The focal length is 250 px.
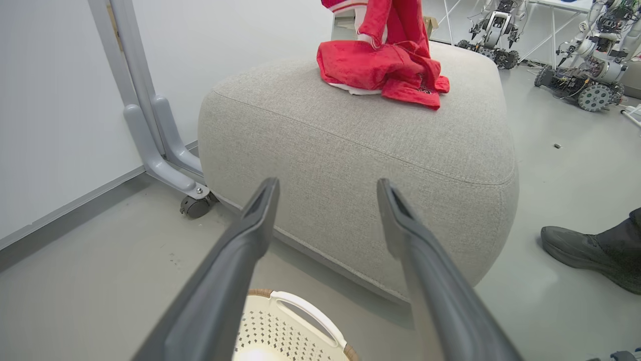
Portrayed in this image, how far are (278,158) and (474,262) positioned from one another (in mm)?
326

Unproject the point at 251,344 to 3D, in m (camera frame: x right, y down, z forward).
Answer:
(-0.121, 0.268, 0.421)

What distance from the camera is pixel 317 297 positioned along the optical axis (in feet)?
1.721

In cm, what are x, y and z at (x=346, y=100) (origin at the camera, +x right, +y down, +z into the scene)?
(4.2, -14.6, 39.5)

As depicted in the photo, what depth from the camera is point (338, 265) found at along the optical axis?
1.536ft

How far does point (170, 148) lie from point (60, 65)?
0.286 metres

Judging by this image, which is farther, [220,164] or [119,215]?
[119,215]

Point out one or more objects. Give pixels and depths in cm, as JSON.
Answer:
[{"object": "shoe", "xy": [576, 245], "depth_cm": 62.9}, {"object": "seat", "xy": [360, 150], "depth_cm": 34.7}, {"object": "clothing", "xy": [385, 64], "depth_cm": 36.5}]

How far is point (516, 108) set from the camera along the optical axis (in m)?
1.676

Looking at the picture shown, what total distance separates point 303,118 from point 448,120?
220mm

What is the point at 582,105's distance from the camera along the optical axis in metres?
1.882

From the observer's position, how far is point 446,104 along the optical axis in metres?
0.404

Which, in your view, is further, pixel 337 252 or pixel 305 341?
pixel 337 252

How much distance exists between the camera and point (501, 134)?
375 mm

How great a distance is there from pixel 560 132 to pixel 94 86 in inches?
84.32

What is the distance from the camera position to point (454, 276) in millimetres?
73

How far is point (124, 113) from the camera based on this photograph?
56.9 cm

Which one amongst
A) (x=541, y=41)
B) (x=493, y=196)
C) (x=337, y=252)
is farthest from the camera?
(x=541, y=41)
